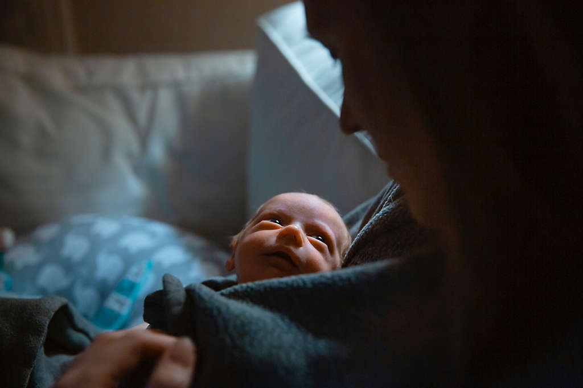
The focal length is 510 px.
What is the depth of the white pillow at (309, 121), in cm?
94.6
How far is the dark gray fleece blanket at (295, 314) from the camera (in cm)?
37.2
